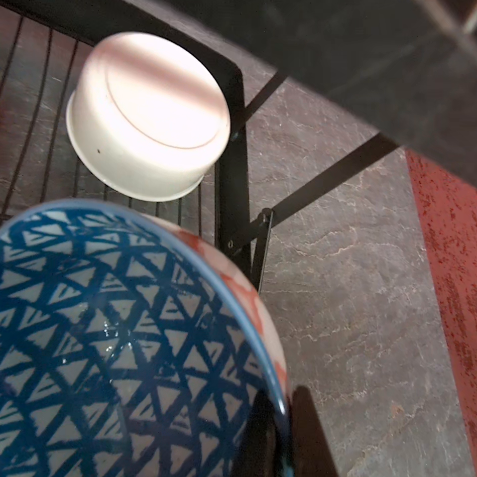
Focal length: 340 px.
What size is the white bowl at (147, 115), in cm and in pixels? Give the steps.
True span ~ 10.9 cm
Edges: (108, 185), (186, 51)
Apparent span = sqrt((186 - 108)**2 + (185 - 51)**2) = 155 px
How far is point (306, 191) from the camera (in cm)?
19.2
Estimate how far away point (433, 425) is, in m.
0.404
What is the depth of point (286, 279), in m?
0.343
